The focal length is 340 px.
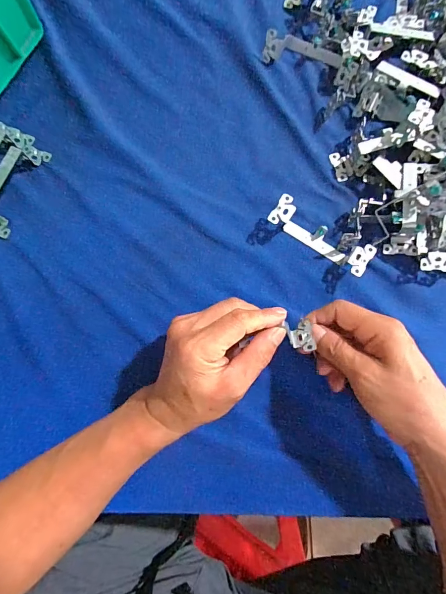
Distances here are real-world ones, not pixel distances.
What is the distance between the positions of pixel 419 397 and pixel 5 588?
336 mm

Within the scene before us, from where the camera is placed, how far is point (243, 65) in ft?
1.283

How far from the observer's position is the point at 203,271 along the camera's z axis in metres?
0.359

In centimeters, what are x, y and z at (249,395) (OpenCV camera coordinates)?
(2.6, 9.8, 34.0)

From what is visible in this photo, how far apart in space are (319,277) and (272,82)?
22.8cm

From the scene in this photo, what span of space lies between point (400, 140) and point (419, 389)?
24.4cm

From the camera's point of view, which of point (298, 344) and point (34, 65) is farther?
point (34, 65)

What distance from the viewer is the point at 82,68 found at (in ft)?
1.297

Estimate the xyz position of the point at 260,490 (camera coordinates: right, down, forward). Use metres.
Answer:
(0.037, 0.190, 0.335)

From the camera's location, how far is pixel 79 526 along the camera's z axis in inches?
11.17

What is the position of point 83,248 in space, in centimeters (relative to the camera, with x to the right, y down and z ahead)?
(-14.9, -5.2, 36.5)

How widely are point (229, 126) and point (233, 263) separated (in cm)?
15.8

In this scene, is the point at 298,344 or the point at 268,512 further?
the point at 268,512

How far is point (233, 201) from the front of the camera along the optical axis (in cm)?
37.0

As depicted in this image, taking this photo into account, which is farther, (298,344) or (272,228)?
(272,228)

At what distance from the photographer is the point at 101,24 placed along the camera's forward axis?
406 mm

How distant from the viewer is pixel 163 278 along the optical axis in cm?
36.0

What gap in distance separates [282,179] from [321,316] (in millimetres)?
162

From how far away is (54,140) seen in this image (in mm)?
385

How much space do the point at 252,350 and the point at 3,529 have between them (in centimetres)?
23.3

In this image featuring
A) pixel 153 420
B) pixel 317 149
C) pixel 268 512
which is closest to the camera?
pixel 153 420

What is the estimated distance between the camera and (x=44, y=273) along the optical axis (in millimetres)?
360

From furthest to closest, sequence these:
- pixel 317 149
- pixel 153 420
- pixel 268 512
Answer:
pixel 317 149 > pixel 268 512 > pixel 153 420
